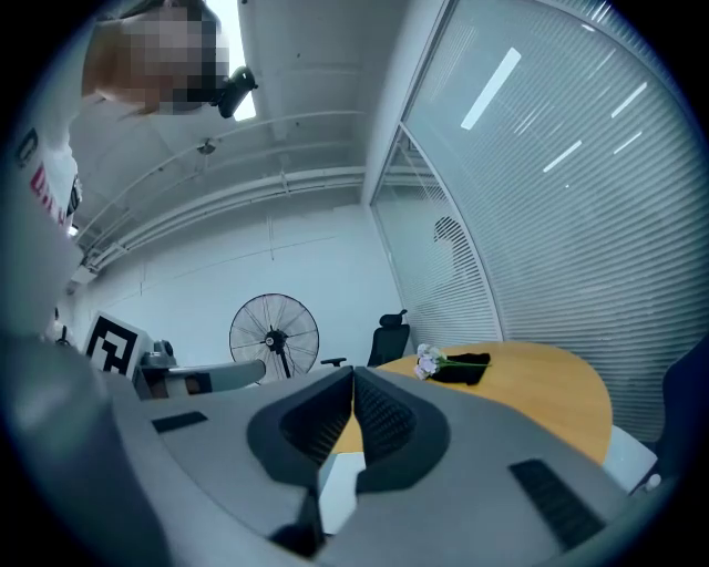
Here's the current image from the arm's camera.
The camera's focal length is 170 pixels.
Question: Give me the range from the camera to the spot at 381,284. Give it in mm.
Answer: 2051 millimeters

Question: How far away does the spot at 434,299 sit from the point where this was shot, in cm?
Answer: 125.4 centimeters

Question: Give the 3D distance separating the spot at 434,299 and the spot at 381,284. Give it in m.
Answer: 0.863 meters

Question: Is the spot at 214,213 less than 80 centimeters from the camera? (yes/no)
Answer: no

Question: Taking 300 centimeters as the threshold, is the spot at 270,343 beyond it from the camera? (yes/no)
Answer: no

